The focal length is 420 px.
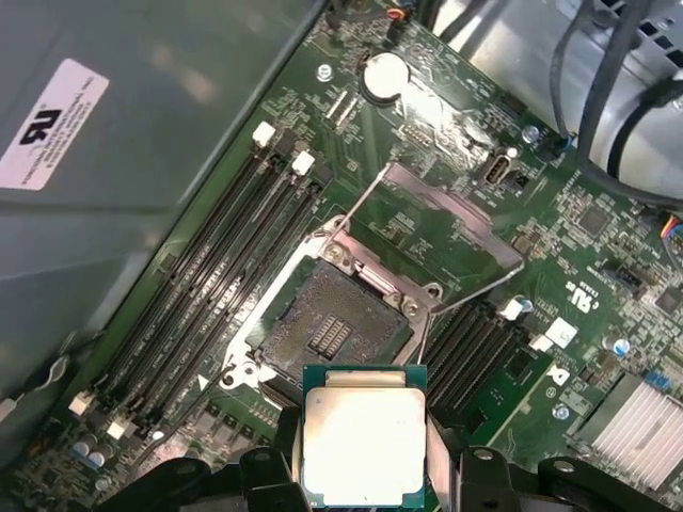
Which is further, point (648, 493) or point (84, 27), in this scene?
point (648, 493)

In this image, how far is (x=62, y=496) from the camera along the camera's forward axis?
21.4cm

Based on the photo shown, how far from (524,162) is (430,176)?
4.6cm

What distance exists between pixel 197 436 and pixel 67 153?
16.0cm

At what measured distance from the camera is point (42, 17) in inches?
2.74

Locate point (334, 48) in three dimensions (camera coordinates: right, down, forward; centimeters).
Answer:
(-0.2, -9.8, 19.3)

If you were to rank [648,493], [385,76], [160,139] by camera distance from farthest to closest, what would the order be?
[648,493] → [385,76] → [160,139]

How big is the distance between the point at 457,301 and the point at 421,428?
0.250 ft

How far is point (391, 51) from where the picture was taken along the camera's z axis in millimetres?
194

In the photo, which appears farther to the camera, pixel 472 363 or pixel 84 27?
pixel 472 363

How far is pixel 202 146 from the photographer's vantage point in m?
0.17

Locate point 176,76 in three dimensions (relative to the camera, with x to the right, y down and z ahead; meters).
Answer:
(-0.046, -0.053, 0.119)

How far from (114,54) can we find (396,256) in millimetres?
144

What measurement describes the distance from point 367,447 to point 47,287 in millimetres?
119

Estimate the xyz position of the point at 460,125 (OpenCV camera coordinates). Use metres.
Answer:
(0.057, -0.065, 0.199)

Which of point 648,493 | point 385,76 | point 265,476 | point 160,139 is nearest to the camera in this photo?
point 265,476

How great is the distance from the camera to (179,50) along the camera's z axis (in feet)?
0.37

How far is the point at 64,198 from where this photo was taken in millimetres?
108

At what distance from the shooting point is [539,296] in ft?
0.69

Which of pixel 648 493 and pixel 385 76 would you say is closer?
pixel 385 76

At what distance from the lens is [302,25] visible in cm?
18.5

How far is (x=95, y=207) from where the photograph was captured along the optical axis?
0.413 ft

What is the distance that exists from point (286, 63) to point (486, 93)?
0.09 metres
